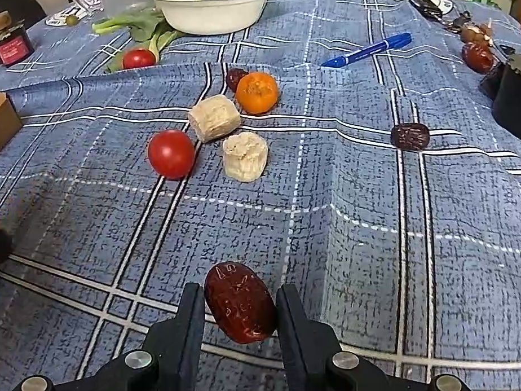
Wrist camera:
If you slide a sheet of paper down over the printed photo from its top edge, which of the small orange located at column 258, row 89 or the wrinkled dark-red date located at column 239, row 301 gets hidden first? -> the small orange
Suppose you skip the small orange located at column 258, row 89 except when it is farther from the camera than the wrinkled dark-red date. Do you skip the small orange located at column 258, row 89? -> no
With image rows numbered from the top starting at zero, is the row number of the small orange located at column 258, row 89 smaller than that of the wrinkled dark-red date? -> yes
